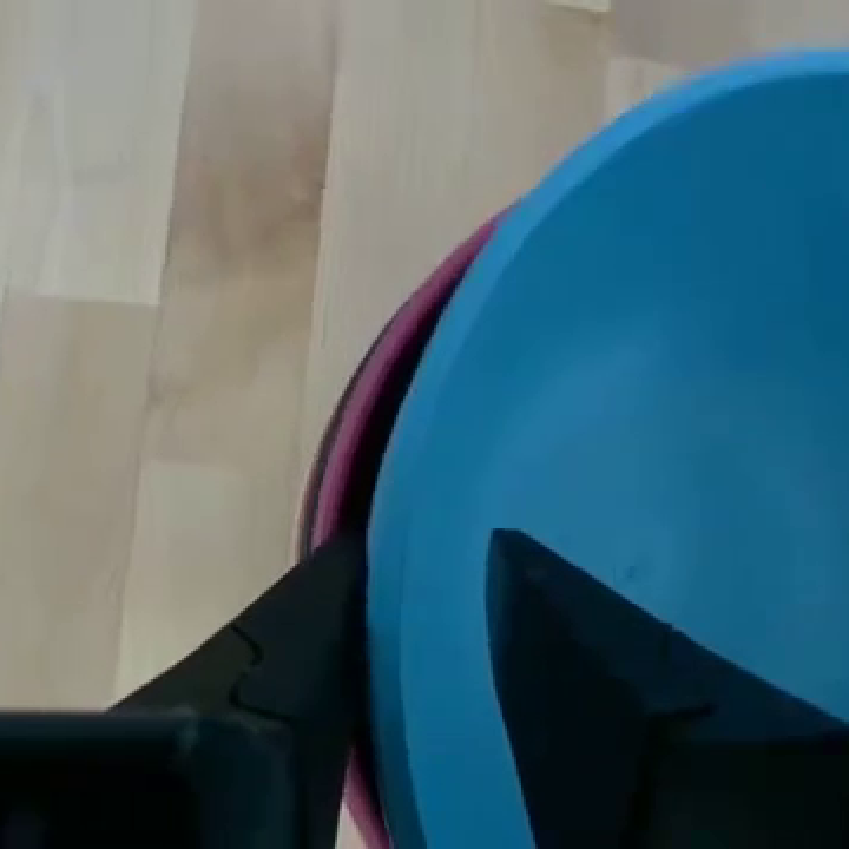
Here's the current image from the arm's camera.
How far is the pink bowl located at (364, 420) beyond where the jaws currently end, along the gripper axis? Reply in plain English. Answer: About 1.3 cm.
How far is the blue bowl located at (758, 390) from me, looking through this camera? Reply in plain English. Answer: It's roughly 15.3 cm from the lens.
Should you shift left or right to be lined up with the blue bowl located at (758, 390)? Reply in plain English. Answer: For the blue bowl located at (758, 390), it's right.
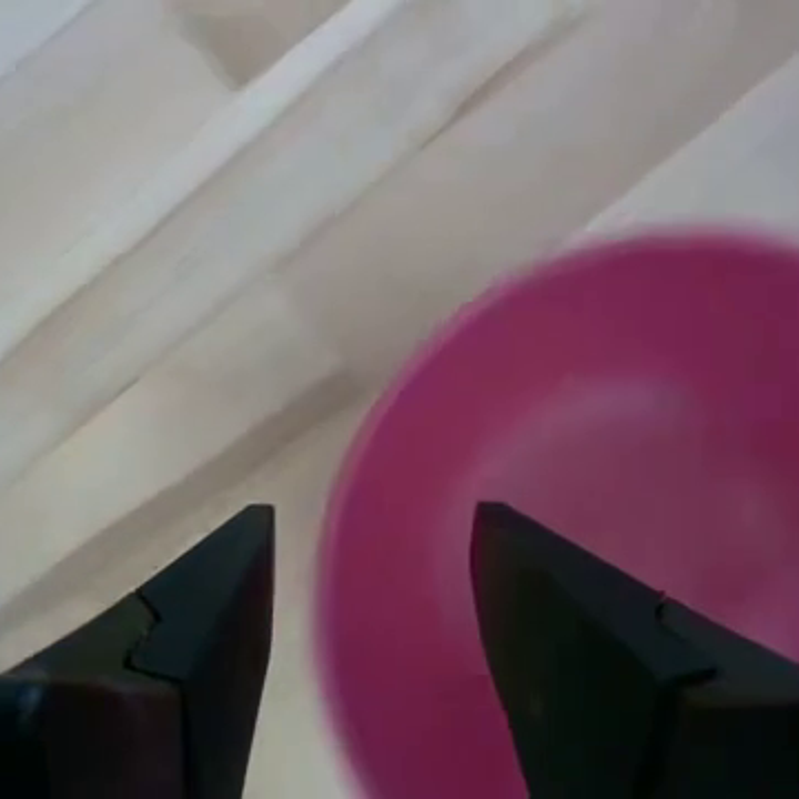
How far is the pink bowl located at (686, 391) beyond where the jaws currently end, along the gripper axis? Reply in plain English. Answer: About 7.9 cm.
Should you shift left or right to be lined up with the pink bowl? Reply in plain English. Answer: For the pink bowl, it's right.
